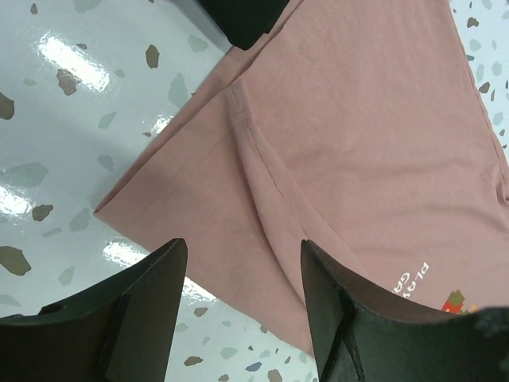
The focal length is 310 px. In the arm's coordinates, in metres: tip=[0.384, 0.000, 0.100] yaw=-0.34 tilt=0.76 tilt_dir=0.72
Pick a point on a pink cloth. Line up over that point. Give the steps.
Pink cloth: at (348, 139)
Going straight down, the gripper lands at: (195, 204)
Offset right in the picture: about 0.139 m
Offset up in the picture: about 0.047 m
Picture right, in the arm's axes = (cos(yaw), sin(yaw)) = (cos(-0.34), sin(-0.34)) = (0.943, -0.333)
Picture up, in the arm's axes = (-sin(yaw), cos(yaw)) = (0.333, 0.943)
Move = offset right * picture right + offset up * picture up = 0.139 * (0.943, -0.333) + 0.047 * (0.333, 0.943) = (0.147, -0.002) m
Target = tip + move = (0.384, 0.000) + (0.147, -0.002) = (0.531, -0.002) m
Distance to move = sqrt(0.147^2 + (-0.002)^2) = 0.147 m
Lined up already (within 0.02 m)? 0.147 >= 0.02, so no
